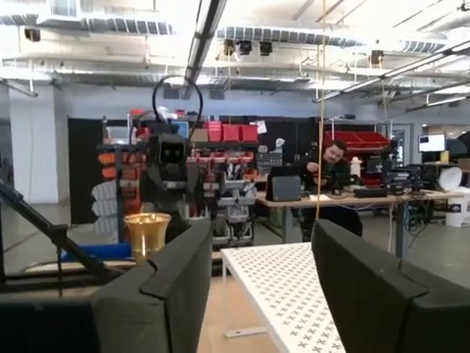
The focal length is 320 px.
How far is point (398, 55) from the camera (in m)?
4.718
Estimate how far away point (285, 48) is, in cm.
451.4
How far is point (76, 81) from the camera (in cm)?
489.2
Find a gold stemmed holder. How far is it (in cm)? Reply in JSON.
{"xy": [146, 225], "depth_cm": 21.2}
